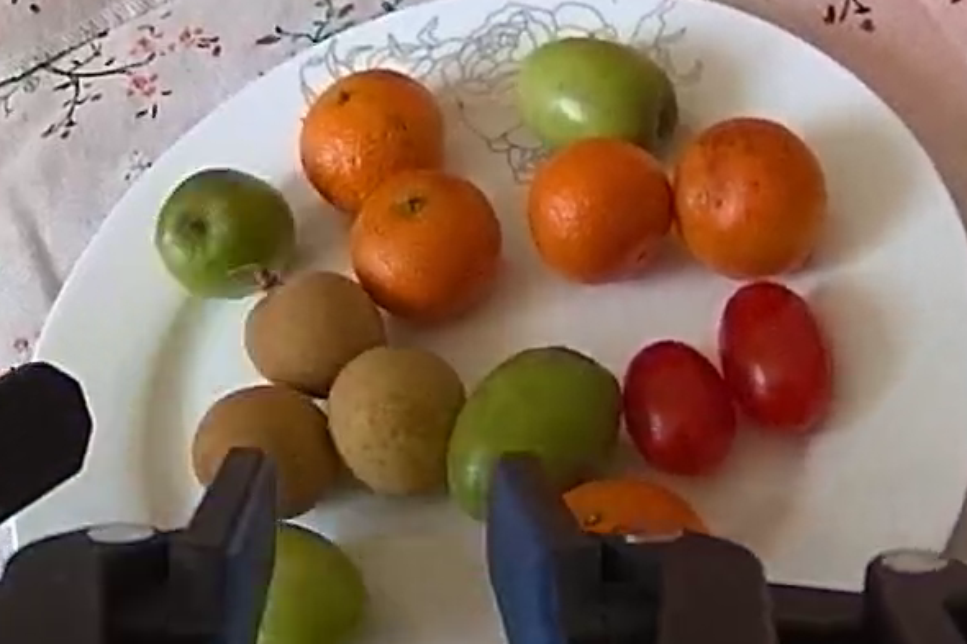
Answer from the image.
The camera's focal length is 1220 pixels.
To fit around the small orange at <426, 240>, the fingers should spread 3 centimeters.
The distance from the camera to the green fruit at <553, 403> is 21 centimeters.
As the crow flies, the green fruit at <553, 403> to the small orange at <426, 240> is 5 centimeters.
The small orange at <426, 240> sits 25 centimeters from the camera.
